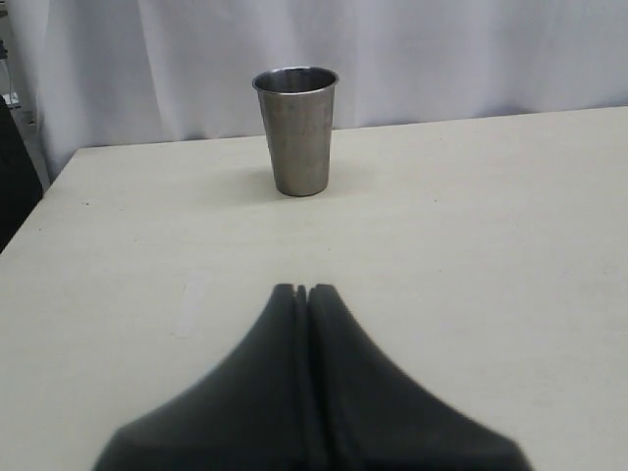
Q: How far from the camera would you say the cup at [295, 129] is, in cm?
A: I'd say 47.7 centimeters.
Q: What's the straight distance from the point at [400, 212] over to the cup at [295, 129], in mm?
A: 135 millimeters or so.
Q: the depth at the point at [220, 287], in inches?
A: I'd say 15.9 inches.
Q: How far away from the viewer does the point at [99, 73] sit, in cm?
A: Around 61.3 centimeters.
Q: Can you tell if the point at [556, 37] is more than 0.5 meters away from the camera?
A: yes
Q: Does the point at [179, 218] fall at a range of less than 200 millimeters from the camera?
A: no
